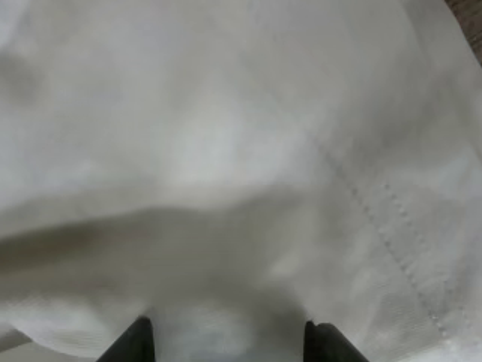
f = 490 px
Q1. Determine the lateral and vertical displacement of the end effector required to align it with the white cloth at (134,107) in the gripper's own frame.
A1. 2.2 centimeters left; 4.0 centimeters up

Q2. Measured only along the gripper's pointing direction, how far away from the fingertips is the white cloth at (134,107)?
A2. roughly 2.4 centimeters

